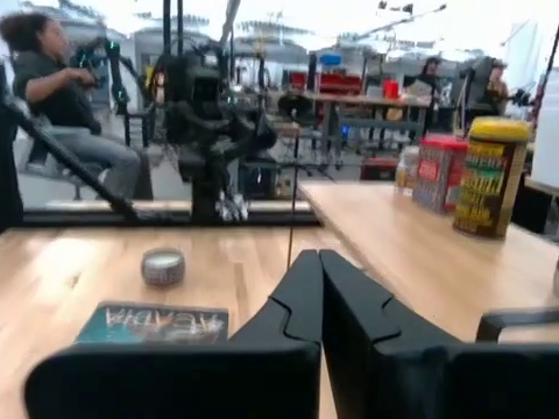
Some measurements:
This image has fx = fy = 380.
What's the span of the tiny brownish jar at column 500, row 134 along its longest direction? 10.8 cm
Is the tiny brownish jar at column 500, row 134 or is the picture book at column 125, row 321 the farther one from the camera? The picture book
